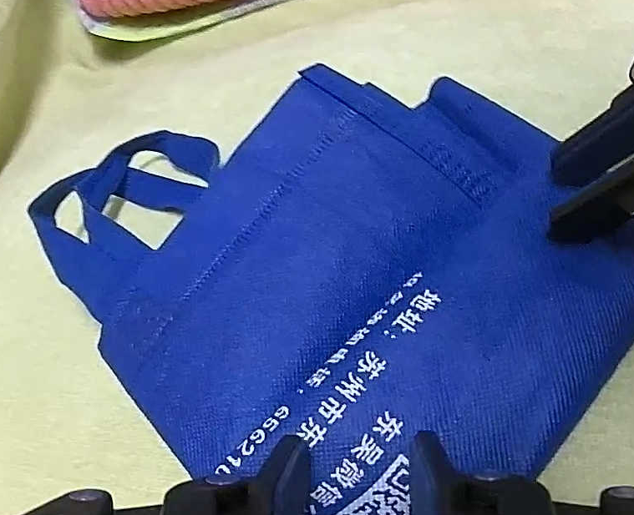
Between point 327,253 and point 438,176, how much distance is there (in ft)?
0.157

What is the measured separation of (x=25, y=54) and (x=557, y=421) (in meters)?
0.547

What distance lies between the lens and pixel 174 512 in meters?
0.093

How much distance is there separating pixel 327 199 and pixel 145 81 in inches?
13.70

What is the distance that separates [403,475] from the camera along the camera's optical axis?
0.147m

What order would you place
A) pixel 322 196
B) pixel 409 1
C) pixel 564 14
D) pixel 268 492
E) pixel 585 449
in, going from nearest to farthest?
pixel 268 492 → pixel 585 449 → pixel 322 196 → pixel 564 14 → pixel 409 1

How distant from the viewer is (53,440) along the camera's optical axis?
0.236m

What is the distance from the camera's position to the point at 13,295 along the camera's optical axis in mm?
335

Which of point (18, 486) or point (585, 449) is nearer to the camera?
point (585, 449)

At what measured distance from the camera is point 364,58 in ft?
1.165

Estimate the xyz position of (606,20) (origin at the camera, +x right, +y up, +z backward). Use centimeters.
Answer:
(15.7, 13.5, -30.4)

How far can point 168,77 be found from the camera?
477 mm

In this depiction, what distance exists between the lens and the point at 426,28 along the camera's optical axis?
0.361m

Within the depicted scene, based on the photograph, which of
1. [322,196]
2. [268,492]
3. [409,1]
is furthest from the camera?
[409,1]

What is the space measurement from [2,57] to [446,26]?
1.235ft

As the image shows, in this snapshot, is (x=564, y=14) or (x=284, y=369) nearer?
(x=284, y=369)

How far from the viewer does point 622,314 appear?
16.6 cm

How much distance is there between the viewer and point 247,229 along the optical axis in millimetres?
210

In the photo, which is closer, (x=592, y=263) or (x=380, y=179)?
(x=592, y=263)

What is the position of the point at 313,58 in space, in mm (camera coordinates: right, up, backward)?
(-4, 126, -383)

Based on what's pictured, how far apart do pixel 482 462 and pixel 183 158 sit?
0.741ft

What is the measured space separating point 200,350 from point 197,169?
0.137 m

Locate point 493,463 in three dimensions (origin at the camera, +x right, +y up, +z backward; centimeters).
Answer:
(4.5, -5.3, -14.9)
